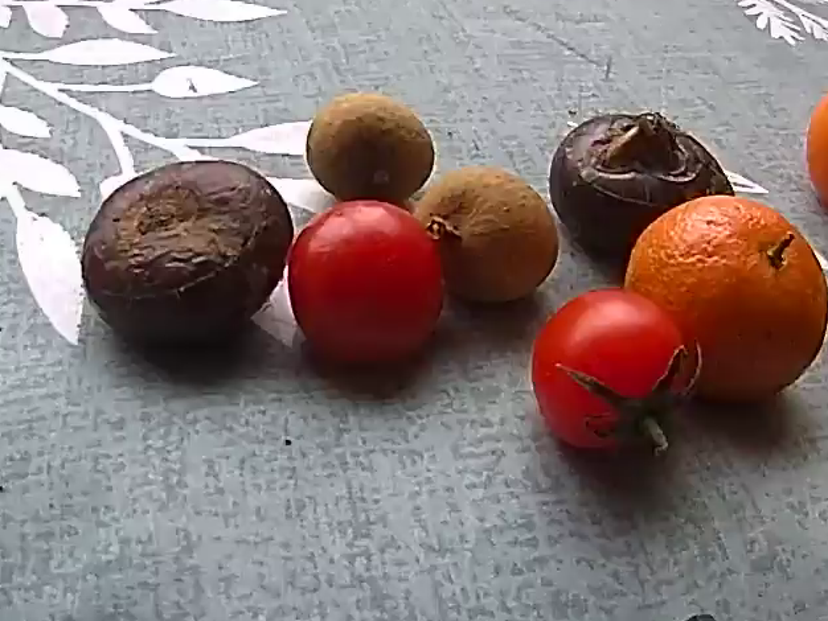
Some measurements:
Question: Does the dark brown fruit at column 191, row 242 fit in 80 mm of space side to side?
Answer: yes

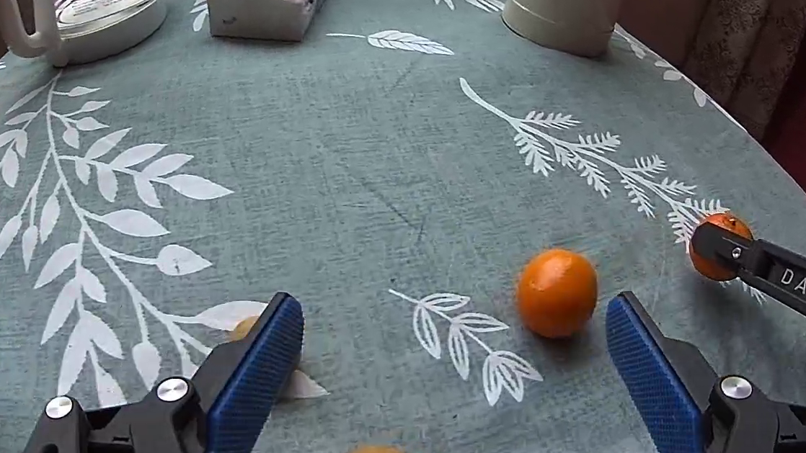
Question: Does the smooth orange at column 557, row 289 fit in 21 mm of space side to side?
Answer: no

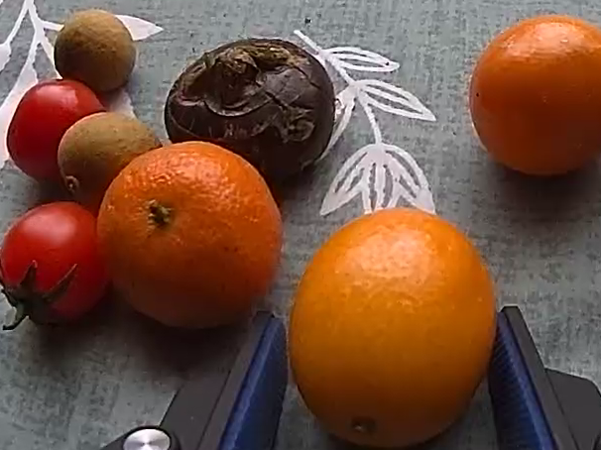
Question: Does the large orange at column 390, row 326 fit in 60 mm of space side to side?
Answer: yes

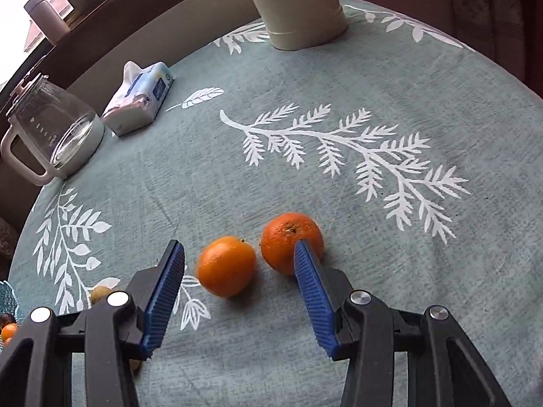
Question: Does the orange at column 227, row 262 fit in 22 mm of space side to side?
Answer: no

